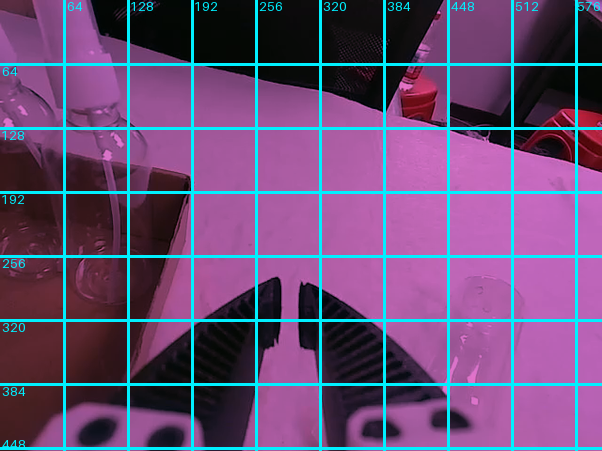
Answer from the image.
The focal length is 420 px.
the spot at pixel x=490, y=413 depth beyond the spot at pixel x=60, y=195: 0.050 metres
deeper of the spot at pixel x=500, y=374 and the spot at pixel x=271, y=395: the spot at pixel x=500, y=374
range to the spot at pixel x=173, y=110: 0.358 metres
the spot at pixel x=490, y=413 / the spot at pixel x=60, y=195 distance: 0.235 metres
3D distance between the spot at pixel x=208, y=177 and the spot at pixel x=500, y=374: 0.230 metres
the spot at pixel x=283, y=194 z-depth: 0.316 metres
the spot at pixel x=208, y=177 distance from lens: 0.309 metres
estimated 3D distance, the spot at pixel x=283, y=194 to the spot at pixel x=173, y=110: 0.128 metres
